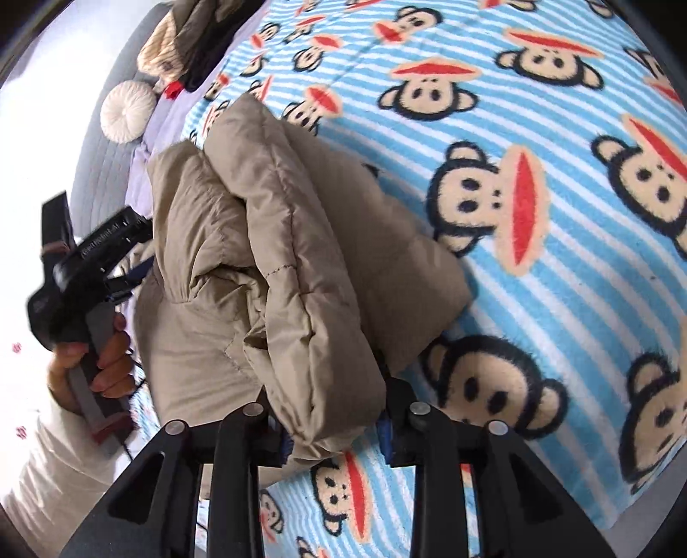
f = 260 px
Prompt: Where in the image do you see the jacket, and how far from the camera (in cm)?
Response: (266, 257), 9.7 cm

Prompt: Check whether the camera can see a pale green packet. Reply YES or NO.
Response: NO

